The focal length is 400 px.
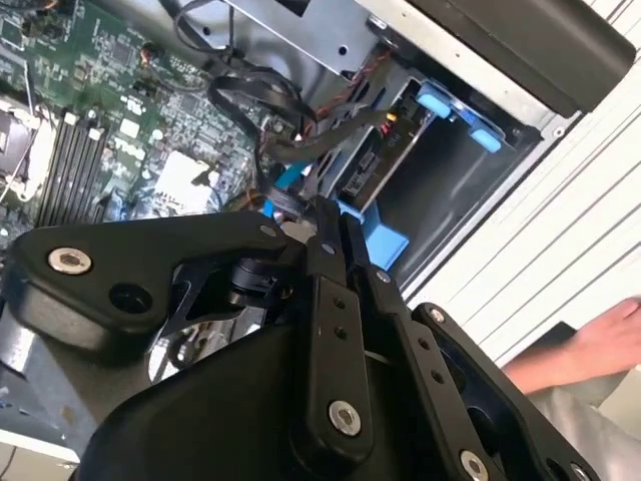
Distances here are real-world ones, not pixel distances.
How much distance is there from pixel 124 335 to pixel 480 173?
0.21 metres

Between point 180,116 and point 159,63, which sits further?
point 180,116

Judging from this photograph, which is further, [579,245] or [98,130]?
[579,245]

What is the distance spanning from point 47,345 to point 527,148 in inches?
7.97

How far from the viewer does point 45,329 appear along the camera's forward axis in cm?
6.5

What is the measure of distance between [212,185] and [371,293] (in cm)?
27.2

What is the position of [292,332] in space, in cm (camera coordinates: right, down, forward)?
(-0.6, 2.1, 8.9)

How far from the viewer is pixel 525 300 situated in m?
0.44

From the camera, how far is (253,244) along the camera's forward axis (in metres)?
0.10

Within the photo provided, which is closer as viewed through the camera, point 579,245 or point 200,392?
point 200,392

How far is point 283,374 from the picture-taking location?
7.8 cm

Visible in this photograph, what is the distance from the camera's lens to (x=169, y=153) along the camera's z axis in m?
0.34

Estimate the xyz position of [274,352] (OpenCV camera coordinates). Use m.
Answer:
(-0.009, 0.023, 0.082)

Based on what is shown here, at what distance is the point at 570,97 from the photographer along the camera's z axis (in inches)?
6.69

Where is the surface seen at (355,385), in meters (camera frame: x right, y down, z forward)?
(0.007, 0.027, 0.074)

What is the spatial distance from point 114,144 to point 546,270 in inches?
17.31

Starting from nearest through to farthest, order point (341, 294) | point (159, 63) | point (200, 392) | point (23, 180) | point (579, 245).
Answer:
point (200, 392), point (341, 294), point (159, 63), point (23, 180), point (579, 245)

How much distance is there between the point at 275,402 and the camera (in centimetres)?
7.1

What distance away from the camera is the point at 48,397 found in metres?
0.07

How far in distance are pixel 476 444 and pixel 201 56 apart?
321 millimetres

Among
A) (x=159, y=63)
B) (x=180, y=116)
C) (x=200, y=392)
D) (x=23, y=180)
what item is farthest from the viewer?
(x=23, y=180)

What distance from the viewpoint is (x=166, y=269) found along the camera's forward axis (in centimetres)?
8.0

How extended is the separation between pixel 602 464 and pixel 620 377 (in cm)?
25.7
